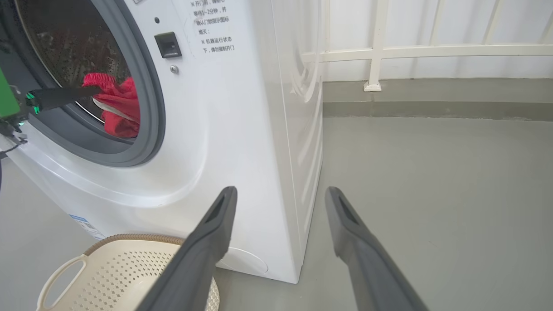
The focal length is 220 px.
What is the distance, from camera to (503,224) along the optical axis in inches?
18.38

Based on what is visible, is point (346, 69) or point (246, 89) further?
point (346, 69)

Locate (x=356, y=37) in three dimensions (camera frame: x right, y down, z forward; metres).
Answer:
(0.307, -0.453, 0.850)

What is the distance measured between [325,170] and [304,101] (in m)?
0.383

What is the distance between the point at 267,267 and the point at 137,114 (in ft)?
1.158

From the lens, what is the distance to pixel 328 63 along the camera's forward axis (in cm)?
94.9

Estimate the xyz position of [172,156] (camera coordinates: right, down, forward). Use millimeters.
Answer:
(-143, 2, 301)

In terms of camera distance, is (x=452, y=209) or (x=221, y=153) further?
(x=452, y=209)

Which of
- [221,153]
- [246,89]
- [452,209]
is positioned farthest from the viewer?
[452,209]

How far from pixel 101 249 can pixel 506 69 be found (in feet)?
4.764

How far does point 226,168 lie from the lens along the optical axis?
259 millimetres

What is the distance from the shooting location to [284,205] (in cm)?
27.9

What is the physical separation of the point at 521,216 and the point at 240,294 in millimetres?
642

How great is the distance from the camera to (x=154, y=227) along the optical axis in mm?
417

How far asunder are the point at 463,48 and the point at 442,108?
0.222 m

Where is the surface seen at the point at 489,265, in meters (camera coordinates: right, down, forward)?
(0.411, 0.211, 0.405)

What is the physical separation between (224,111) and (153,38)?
9.4 cm

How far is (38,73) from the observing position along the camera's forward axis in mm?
339

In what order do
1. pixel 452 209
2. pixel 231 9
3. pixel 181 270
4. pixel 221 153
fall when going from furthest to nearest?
pixel 452 209, pixel 221 153, pixel 231 9, pixel 181 270

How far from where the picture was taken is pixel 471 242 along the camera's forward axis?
17.61 inches

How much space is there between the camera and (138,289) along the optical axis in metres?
0.467

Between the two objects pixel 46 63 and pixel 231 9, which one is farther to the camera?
pixel 46 63

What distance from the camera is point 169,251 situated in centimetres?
42.6
